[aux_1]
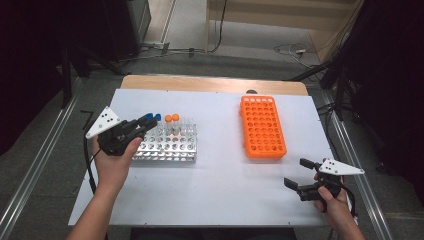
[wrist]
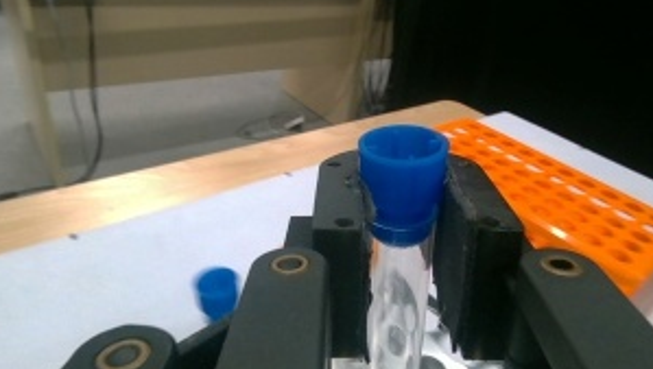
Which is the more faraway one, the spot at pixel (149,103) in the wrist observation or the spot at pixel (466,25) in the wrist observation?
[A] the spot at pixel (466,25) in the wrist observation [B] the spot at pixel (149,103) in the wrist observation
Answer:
[B] the spot at pixel (149,103) in the wrist observation
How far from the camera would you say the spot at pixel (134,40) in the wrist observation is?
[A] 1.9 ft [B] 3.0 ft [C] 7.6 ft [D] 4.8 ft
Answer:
[D] 4.8 ft
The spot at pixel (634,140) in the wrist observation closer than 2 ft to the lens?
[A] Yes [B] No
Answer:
[B] No
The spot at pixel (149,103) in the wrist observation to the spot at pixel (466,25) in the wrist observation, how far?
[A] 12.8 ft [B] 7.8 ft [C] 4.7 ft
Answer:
[C] 4.7 ft
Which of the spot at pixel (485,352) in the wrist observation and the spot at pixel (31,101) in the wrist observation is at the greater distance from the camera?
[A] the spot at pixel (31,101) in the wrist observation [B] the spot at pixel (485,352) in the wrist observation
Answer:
[A] the spot at pixel (31,101) in the wrist observation
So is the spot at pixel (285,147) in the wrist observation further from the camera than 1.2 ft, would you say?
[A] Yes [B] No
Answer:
[A] Yes
